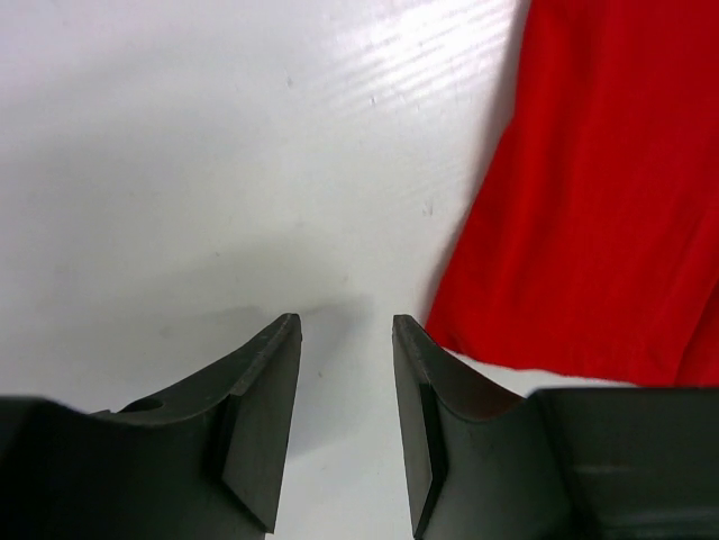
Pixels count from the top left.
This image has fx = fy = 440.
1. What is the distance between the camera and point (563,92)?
15.2 cm
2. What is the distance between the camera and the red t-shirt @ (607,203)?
16.7 cm
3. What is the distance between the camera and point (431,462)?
6.8 cm
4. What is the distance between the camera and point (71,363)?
15.9 cm
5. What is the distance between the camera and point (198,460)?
6.0 cm
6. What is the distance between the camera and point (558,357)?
18.6 cm
